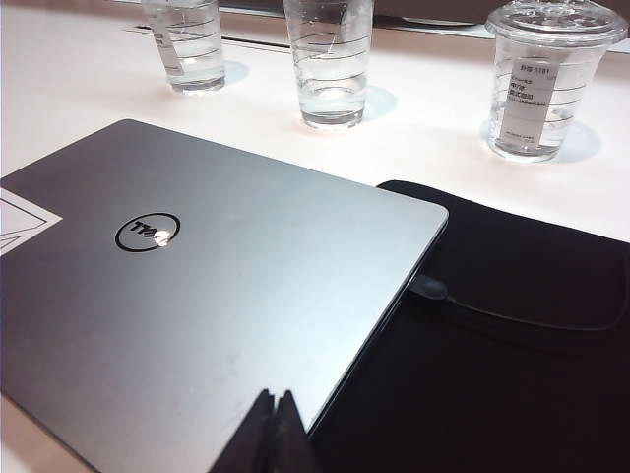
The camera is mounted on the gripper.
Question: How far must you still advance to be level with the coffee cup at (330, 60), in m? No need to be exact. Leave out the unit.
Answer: 0.36

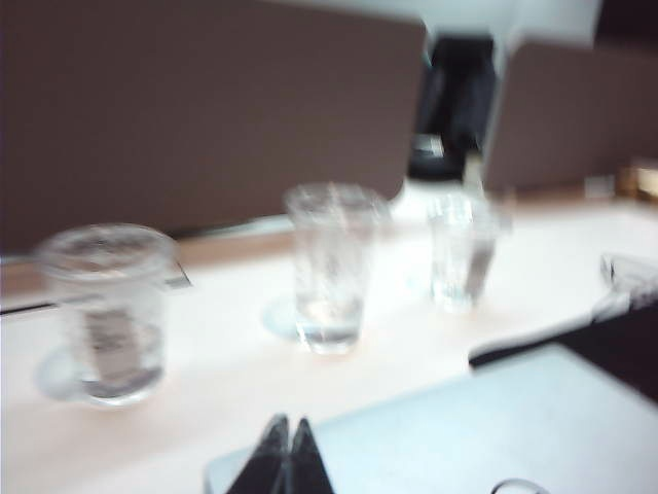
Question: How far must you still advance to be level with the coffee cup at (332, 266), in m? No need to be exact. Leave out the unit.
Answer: 0.30

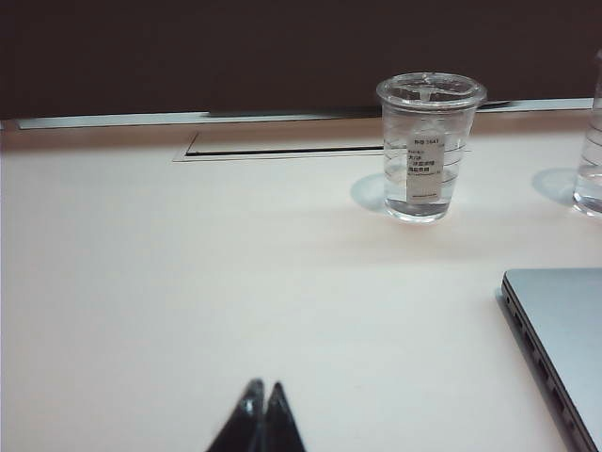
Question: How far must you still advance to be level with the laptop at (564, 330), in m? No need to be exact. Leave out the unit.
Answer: 0.15

